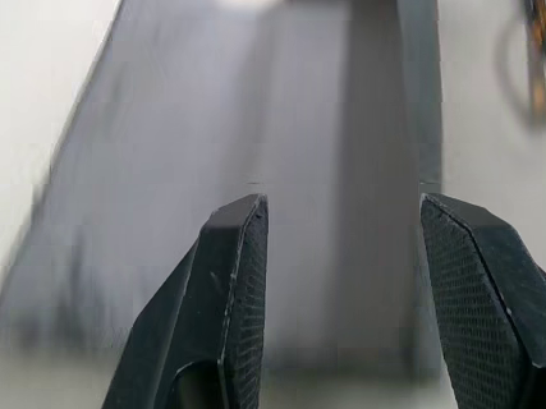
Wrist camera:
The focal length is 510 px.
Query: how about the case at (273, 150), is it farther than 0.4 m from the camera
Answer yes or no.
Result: no
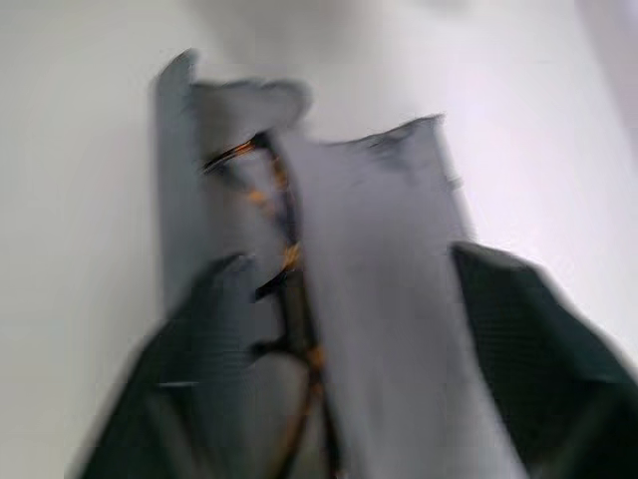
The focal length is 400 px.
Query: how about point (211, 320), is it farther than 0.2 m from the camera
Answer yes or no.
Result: no
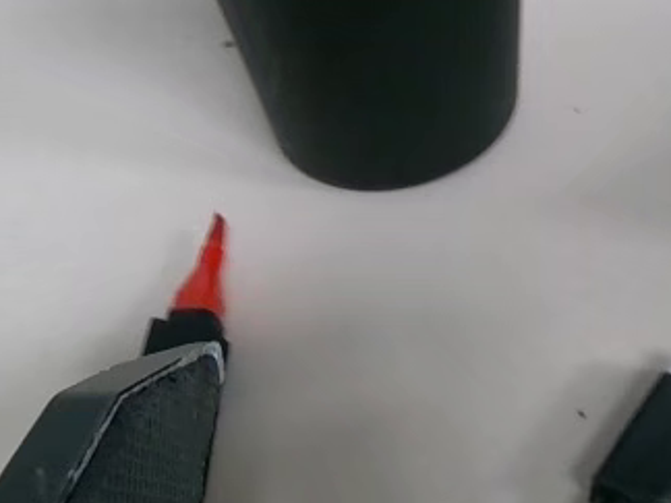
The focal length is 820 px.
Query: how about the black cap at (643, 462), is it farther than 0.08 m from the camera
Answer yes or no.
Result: yes
